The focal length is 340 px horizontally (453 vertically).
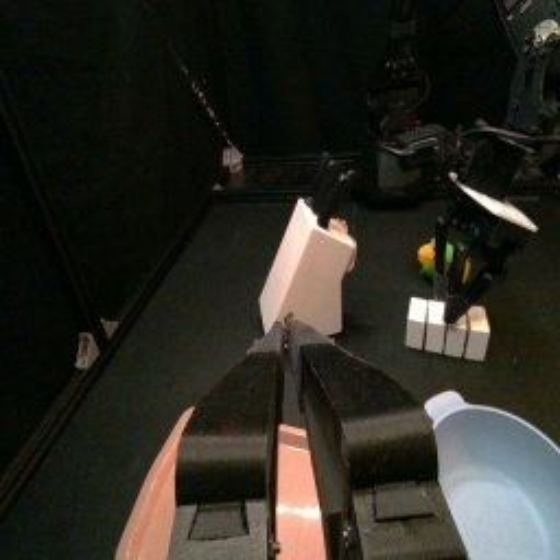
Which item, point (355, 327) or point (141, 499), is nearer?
point (141, 499)

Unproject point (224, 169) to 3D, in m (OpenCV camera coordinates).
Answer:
(-0.176, -0.261, 1.061)

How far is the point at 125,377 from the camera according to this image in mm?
536

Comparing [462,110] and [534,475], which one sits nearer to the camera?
[534,475]

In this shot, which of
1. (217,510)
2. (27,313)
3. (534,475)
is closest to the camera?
(217,510)

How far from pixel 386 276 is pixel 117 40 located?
57.4 centimetres

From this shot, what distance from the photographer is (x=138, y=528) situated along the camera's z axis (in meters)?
0.363

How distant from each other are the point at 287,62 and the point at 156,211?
0.534 metres

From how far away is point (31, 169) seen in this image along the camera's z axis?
1.418 ft

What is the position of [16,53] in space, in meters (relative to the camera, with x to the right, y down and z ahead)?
(-0.332, -0.215, 0.427)

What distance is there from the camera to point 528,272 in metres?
0.586

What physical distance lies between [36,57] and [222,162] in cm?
61.0

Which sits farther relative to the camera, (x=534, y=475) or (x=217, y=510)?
(x=534, y=475)

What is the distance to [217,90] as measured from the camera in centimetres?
99.8

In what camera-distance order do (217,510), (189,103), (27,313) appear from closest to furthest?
1. (217,510)
2. (27,313)
3. (189,103)

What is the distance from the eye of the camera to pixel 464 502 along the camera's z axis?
0.335 m

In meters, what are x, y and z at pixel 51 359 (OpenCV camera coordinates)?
(-0.323, 0.082, 0.477)

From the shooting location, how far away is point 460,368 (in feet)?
1.544

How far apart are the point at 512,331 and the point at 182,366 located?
50.2 cm

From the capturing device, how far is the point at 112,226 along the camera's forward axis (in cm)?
59.3

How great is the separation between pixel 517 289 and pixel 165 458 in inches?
22.47

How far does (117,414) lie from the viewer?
1.613ft

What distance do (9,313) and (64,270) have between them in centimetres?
8.4
